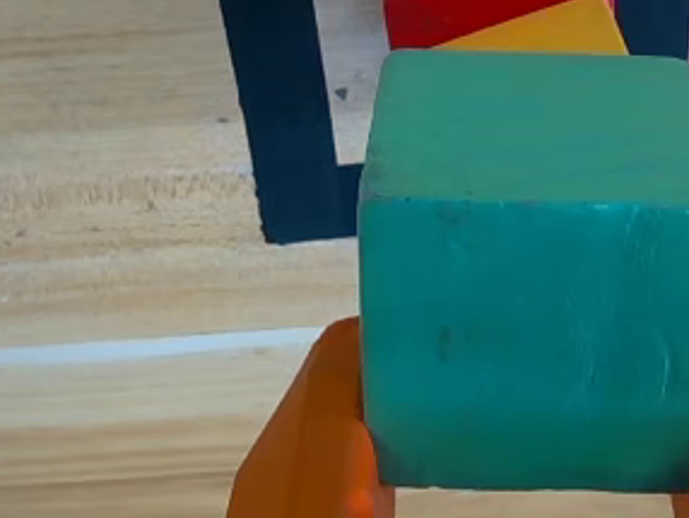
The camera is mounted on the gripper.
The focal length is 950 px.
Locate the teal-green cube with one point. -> (555, 275)
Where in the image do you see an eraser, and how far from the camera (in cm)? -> I can't spot any eraser.
